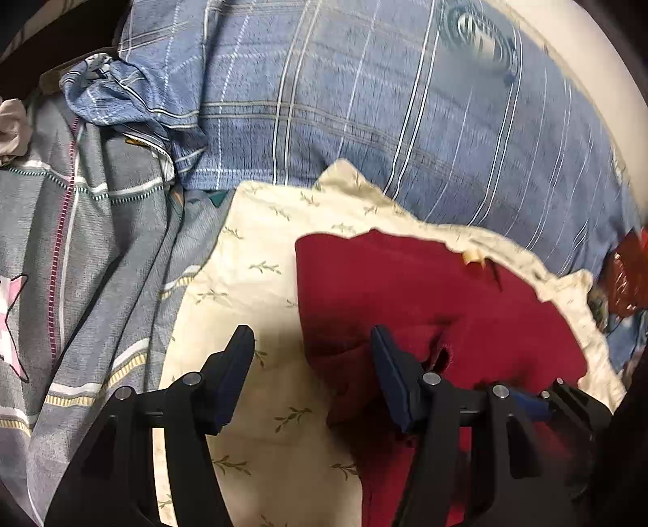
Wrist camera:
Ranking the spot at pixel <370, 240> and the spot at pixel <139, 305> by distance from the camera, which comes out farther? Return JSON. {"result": "spot at pixel <370, 240>"}
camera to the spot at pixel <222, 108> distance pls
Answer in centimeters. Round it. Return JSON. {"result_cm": 23}
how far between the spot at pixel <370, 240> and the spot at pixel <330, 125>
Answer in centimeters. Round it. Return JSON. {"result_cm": 14}
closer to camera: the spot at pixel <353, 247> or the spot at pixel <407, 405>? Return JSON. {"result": "spot at pixel <407, 405>"}
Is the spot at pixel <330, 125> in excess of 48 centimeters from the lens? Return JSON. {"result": false}
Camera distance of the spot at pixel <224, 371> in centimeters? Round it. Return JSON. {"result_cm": 8}
